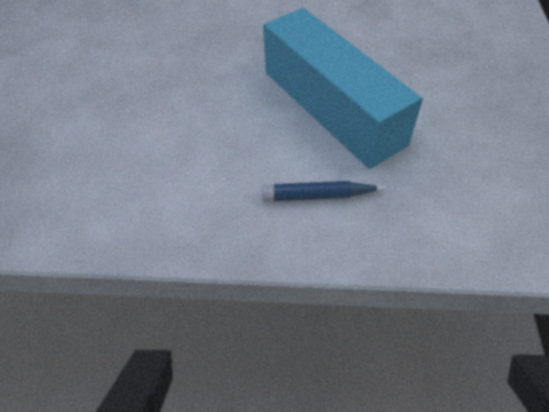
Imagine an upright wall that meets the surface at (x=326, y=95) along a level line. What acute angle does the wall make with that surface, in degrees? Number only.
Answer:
0
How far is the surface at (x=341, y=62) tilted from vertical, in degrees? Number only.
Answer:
90
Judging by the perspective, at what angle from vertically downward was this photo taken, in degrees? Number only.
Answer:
36
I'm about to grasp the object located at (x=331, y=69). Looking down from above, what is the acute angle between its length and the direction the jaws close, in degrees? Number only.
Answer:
54
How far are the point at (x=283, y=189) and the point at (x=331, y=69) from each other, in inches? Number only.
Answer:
4
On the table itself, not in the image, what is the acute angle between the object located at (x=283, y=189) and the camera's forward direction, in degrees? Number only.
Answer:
89
